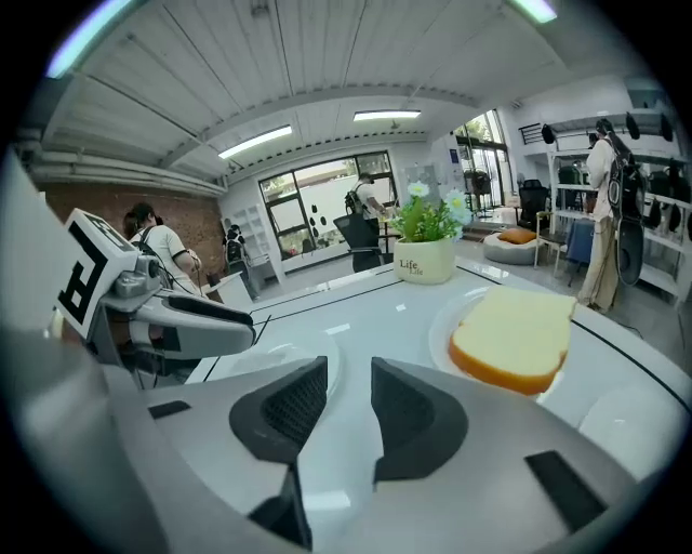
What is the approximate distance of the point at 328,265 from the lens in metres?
4.01

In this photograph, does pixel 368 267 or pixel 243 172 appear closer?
pixel 368 267

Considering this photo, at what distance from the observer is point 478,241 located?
2690 millimetres

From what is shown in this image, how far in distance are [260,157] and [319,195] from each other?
1.68 m

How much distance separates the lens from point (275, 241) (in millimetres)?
3898

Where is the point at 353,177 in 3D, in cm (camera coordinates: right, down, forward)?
(9.2, -260.6, 385.5)

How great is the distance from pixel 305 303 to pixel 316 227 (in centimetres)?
406.3

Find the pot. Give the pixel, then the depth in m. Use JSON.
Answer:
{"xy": [424, 259], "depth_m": 0.270}

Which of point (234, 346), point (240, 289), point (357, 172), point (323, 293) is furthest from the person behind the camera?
point (357, 172)

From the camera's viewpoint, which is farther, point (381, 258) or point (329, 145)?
point (329, 145)

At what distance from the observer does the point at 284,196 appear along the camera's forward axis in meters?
3.70

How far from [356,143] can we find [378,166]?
0.86 meters

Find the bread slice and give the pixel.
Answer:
(518, 342)

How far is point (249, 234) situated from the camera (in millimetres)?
3361

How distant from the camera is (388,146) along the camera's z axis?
343.0 centimetres

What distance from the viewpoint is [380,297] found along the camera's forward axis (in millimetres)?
291

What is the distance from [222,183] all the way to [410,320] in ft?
15.45

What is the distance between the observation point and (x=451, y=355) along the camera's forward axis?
0.12m

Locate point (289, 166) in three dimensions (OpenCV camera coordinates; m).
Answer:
(-1.459, -2.704, 3.351)
